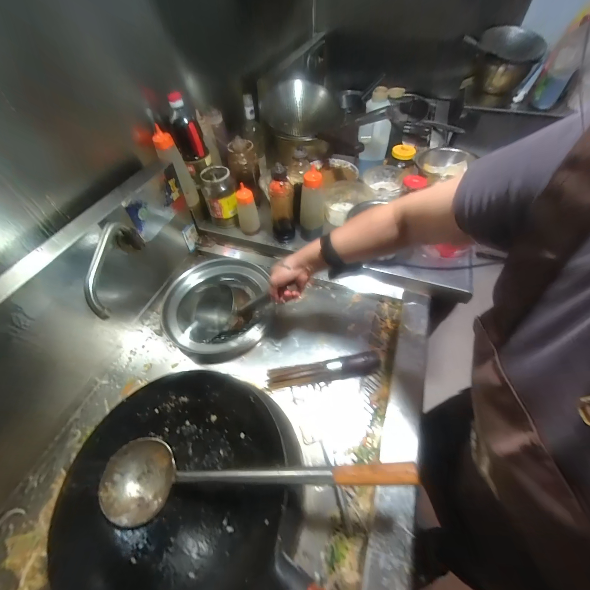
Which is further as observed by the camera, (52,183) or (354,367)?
(52,183)

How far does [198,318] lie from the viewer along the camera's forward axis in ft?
2.54

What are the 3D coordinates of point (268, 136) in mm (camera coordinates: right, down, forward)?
(-100, -601, 1006)

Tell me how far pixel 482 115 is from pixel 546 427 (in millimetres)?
1608

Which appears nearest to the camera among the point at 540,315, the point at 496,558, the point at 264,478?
the point at 540,315

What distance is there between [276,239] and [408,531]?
72.9cm

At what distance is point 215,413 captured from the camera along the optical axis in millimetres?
553

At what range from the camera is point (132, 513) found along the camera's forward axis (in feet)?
1.50

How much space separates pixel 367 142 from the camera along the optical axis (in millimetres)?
911

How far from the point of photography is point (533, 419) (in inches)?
8.64

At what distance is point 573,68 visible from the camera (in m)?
1.09

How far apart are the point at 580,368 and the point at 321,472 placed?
0.34 m

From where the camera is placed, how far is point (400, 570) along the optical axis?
425mm

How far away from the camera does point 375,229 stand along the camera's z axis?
0.43 metres

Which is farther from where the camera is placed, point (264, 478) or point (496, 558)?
point (496, 558)

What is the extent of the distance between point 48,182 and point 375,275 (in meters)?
1.30

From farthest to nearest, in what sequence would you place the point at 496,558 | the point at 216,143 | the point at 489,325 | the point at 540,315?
the point at 216,143 > the point at 496,558 > the point at 489,325 > the point at 540,315

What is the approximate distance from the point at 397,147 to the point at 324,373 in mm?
786

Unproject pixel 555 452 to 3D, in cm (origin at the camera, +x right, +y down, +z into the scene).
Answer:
(19.7, 11.9, 20.1)

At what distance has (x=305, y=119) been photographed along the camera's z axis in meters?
1.04

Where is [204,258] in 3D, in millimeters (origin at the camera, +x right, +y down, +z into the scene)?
(-316, -128, 927)

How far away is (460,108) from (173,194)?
1692 mm
